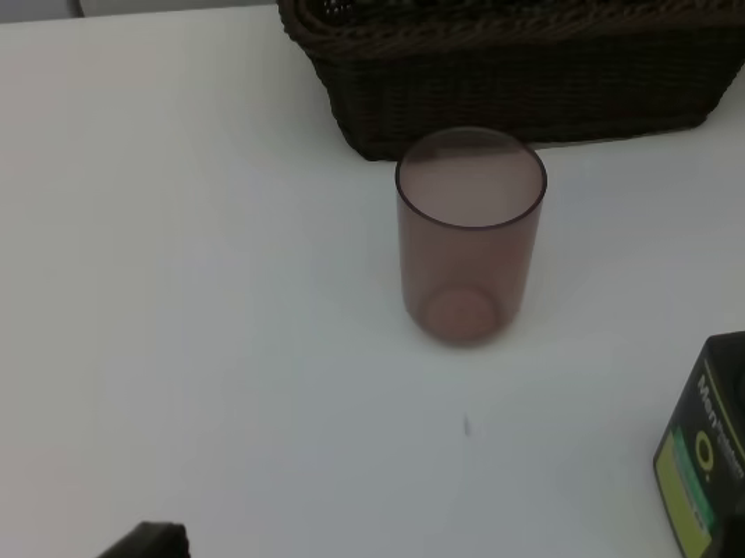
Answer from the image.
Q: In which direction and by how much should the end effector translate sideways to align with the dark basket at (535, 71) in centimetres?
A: right by 5.7 centimeters
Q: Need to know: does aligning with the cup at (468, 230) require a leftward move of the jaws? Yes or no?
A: no
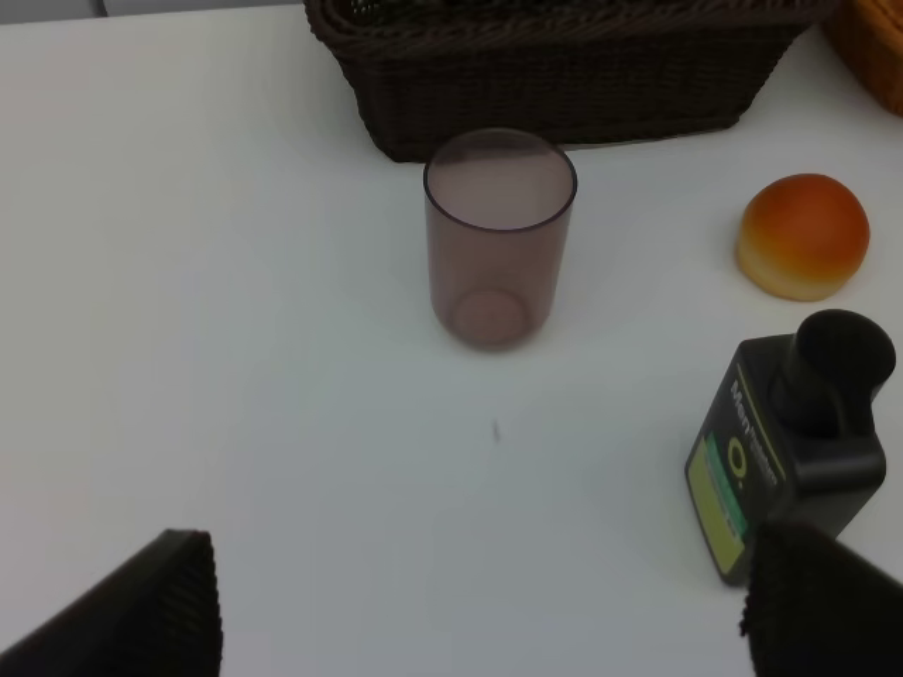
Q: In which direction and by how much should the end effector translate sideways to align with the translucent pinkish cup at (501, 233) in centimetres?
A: right by 1.5 centimeters
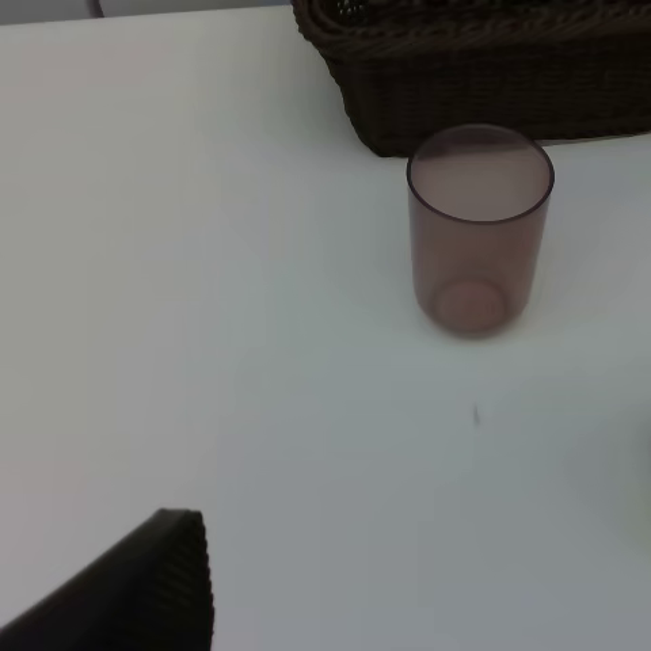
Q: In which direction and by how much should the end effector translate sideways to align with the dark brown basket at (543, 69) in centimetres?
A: right by 5.7 centimeters
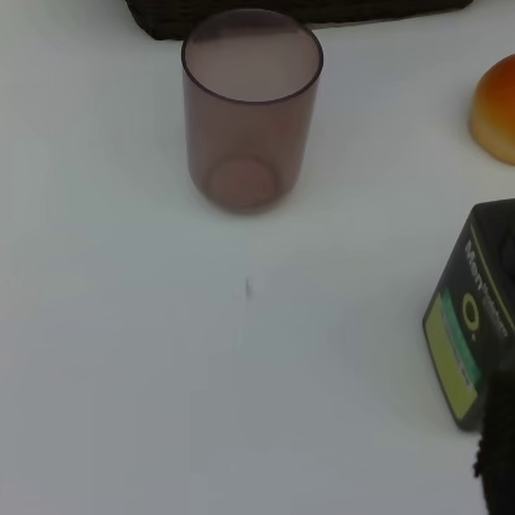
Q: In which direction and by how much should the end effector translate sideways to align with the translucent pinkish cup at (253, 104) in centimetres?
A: right by 1.5 centimeters
